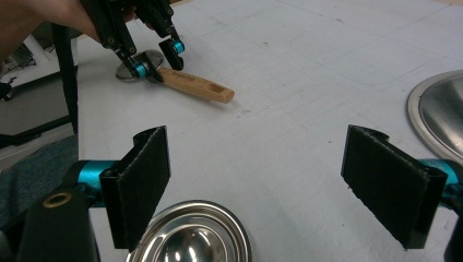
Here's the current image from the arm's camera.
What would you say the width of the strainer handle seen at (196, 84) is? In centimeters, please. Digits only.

2.2

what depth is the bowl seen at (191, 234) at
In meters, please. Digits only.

0.147

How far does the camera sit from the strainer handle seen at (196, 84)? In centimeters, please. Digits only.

25.5

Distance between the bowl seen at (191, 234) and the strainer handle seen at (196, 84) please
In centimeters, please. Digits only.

15.7

